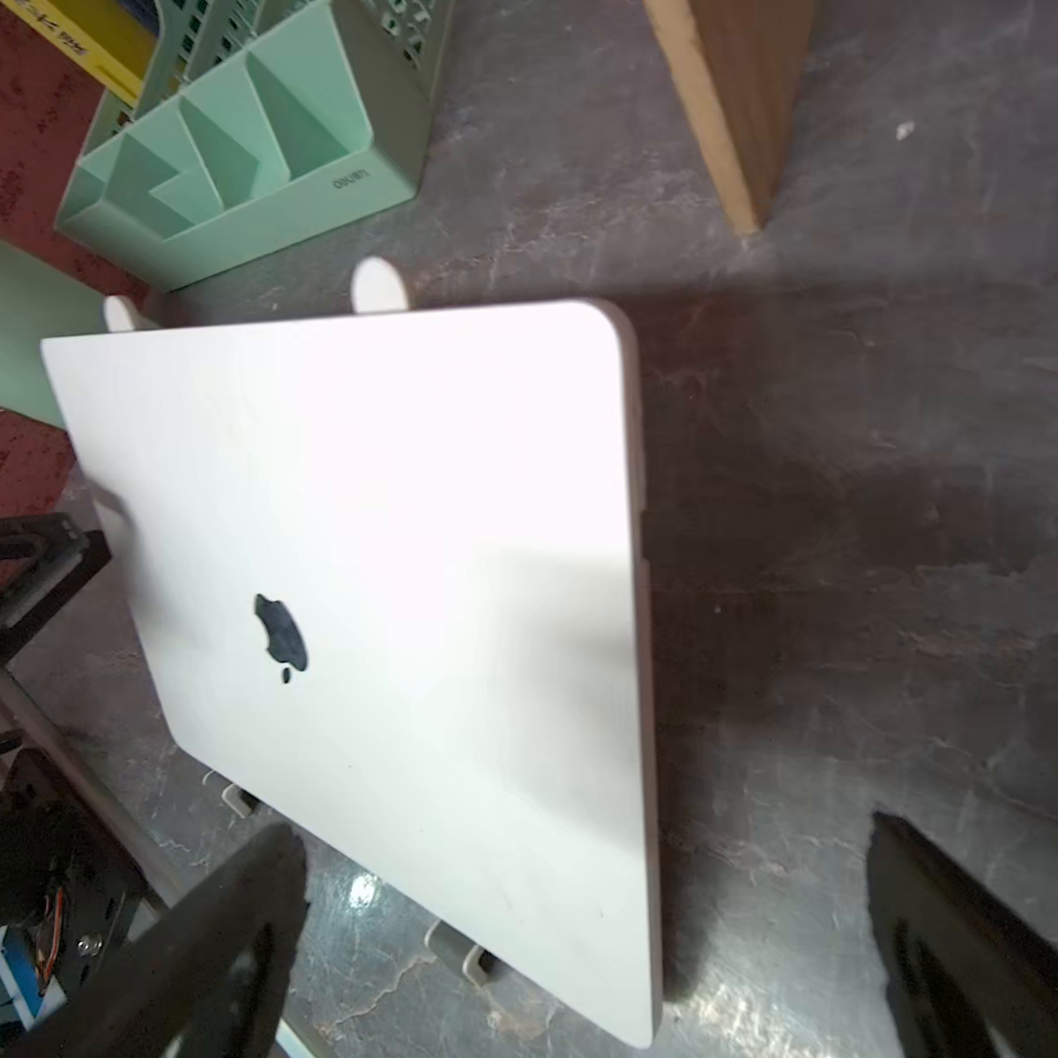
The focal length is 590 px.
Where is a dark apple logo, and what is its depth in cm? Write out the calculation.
Position in the image: (288, 651)
Edge pixels: (266, 598), (294, 668)
Size in pixels = √((294 − 266)² + (668 − 598)²) = 75 px
Real size ≈ 2.8 cm
Depth = focal length × real size / size in pixels = 590 × 2.8 / 75 = 22.0 cm
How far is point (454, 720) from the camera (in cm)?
18.6
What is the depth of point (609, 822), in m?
0.164
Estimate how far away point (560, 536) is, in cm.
14.1
